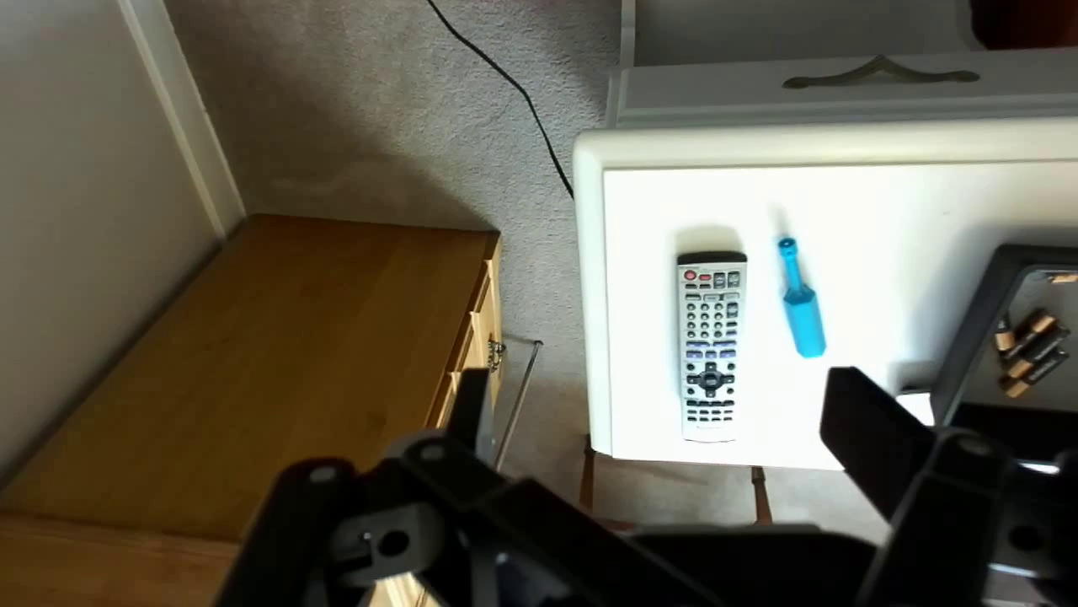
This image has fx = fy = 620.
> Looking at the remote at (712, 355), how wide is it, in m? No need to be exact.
0.05 m
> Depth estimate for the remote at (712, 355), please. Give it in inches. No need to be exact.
20 in
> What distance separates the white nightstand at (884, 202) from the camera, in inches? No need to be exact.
16 in
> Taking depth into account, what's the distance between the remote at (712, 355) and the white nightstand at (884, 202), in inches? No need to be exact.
6 in
